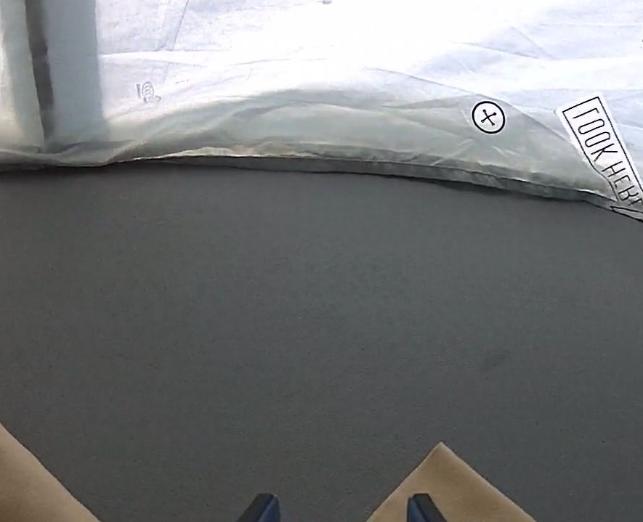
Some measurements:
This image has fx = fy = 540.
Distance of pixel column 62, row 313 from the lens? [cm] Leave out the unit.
30.6
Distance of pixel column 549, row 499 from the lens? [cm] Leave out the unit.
23.7
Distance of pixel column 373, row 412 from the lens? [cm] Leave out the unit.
27.1
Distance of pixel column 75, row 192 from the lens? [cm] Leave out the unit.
40.5
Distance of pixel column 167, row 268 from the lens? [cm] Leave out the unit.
34.2
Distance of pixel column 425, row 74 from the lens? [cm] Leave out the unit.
41.7
